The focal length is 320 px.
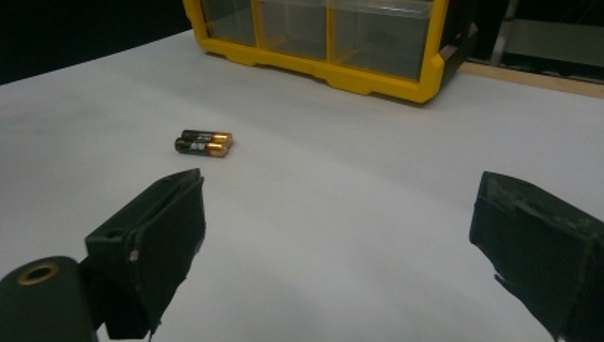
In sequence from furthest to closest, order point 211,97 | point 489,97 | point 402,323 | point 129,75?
point 129,75 > point 211,97 > point 489,97 > point 402,323

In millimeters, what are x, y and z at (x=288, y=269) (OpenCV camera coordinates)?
(-8, 61, 198)

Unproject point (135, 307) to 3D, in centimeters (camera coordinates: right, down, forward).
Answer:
(-3.5, 2.9, 6.6)

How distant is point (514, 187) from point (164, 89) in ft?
1.436

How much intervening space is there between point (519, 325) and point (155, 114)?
383mm

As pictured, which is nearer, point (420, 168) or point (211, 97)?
point (420, 168)

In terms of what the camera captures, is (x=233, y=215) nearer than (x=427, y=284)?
No

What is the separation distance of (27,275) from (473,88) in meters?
0.419

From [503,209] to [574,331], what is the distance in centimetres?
2.7

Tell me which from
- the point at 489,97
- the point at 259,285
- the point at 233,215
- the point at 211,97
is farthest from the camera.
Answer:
the point at 211,97

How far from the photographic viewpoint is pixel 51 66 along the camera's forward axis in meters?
0.522

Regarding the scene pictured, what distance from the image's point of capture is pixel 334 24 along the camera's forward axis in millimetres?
360

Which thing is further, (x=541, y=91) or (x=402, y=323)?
(x=541, y=91)

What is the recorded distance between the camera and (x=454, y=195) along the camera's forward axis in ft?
0.780

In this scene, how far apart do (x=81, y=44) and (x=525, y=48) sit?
156.6 centimetres

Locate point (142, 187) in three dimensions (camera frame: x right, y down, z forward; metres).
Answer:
(-0.135, 0.014, 0.270)

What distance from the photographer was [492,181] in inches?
3.16

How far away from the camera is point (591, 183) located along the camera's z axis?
23.7cm

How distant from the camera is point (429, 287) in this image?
0.182m

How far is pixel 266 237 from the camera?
219mm

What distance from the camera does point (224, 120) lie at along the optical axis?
351mm

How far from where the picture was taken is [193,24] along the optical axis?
0.505m

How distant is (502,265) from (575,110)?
1.122 feet
